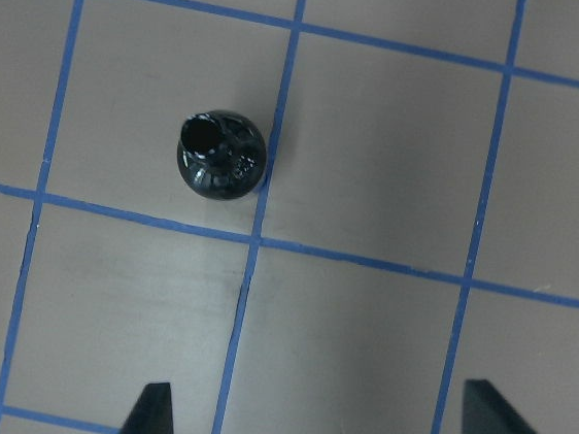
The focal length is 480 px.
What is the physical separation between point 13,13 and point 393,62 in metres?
0.419

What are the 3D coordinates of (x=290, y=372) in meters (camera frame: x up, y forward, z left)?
(-0.173, 0.528, 0.000)

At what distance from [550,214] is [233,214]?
1.164ft

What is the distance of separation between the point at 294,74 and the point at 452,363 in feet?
1.202

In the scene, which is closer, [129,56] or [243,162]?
[243,162]

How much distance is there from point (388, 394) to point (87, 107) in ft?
1.508

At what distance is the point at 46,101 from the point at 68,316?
23.7 cm

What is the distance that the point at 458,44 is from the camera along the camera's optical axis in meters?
0.532

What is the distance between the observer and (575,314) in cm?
54.2

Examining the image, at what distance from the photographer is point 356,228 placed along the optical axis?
53.0 cm

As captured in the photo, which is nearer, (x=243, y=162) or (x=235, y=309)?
(x=243, y=162)

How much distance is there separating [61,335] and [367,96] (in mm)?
428

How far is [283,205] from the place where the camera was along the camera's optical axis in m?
0.527

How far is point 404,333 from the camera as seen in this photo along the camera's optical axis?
53.4 cm

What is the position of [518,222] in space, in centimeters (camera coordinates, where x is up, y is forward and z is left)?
(-0.6, 53.8, -25.6)

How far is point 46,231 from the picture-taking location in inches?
20.29

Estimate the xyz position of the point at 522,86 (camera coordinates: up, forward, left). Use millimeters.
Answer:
(146, 537, -260)

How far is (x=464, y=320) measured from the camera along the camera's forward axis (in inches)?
21.13

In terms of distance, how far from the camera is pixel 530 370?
540 mm

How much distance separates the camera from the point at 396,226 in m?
0.532

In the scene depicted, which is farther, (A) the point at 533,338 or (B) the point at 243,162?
(A) the point at 533,338
